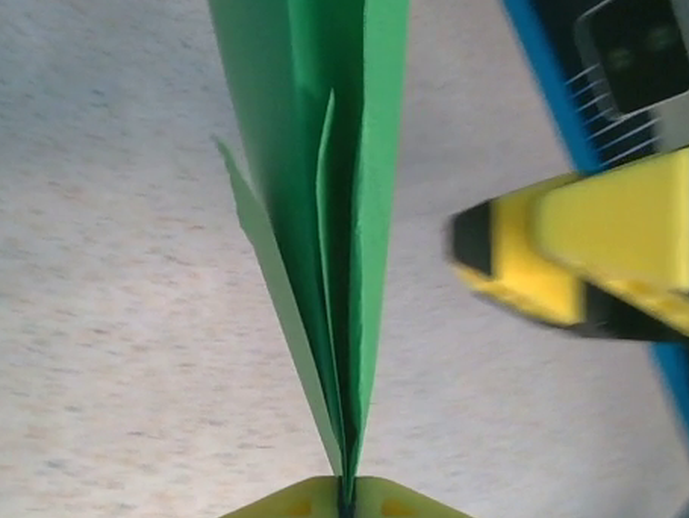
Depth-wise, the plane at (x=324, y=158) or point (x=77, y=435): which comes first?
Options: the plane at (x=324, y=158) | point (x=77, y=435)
the plane at (x=324, y=158)
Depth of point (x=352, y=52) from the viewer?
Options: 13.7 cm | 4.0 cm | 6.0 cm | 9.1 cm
9.1 cm
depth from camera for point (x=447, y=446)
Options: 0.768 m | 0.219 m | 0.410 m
0.410 m
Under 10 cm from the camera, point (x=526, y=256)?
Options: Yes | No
No
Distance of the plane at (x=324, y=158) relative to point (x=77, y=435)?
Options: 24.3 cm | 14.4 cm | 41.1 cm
24.3 cm
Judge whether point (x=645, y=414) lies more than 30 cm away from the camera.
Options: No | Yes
Yes
